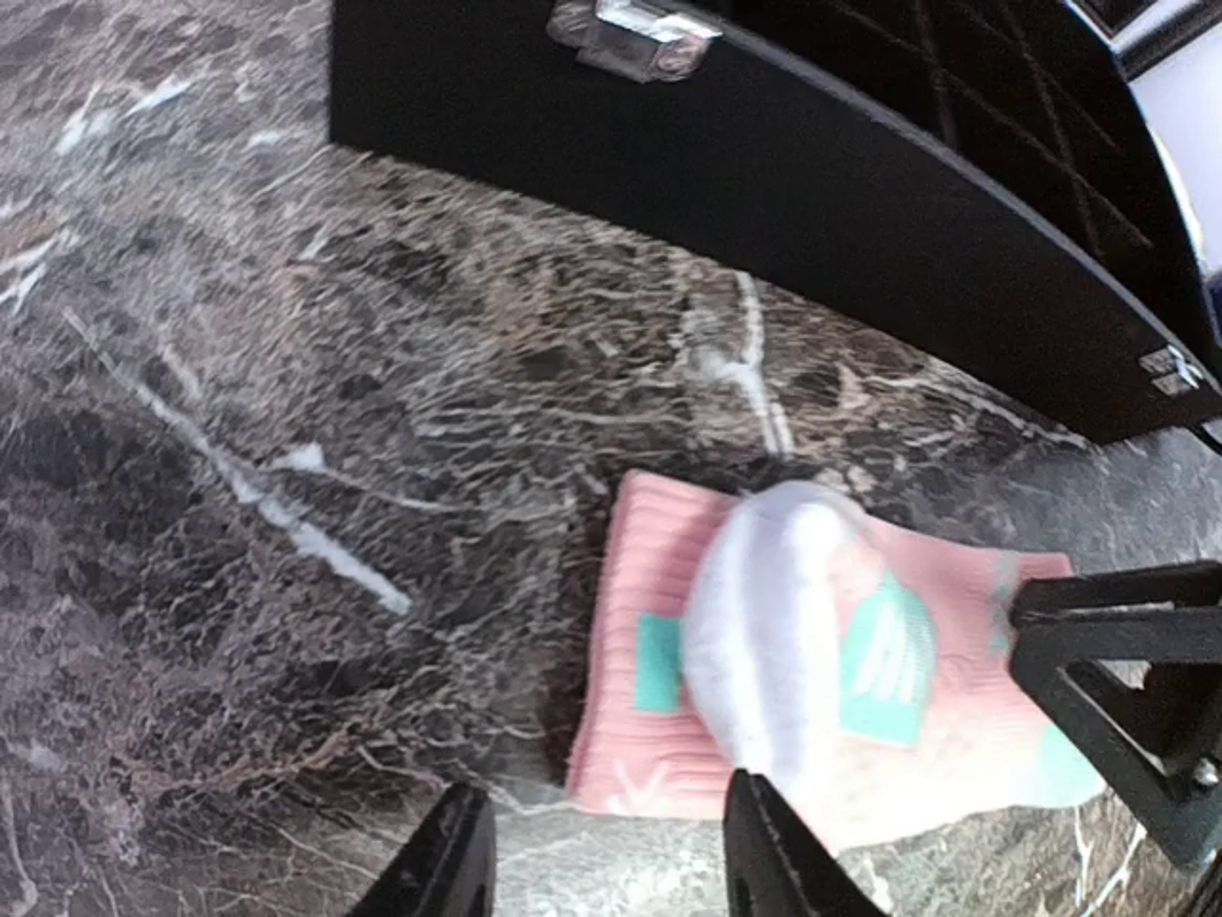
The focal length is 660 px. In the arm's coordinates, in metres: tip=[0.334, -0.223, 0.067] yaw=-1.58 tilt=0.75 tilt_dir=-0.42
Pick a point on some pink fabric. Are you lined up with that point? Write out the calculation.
Pink fabric: at (655, 765)
Spot straight below the gripper: (519, 744)
Gap right in the image ≈ 0.030 m
Gap up in the image ≈ -0.006 m
Image right, in the arm's axes = (cos(yaw), sin(yaw)) = (cos(-1.58), sin(-1.58)) = (-0.009, -1.000)
Image up, in the arm's axes = (-sin(yaw), cos(yaw)) = (1.000, -0.009)
Move = gap right * image right + gap up * image up = 0.030 * (-0.009, -1.000) + (-0.006) * (1.000, -0.009) = (-0.006, -0.030) m
Goal = tip + move = (0.334, -0.223) + (-0.006, -0.030) = (0.328, -0.253) m
Length of the move = sqrt((-0.006)^2 + (-0.030)^2) = 0.031 m
Lined up (within 0.02 m)? 0.031 >= 0.02, so no
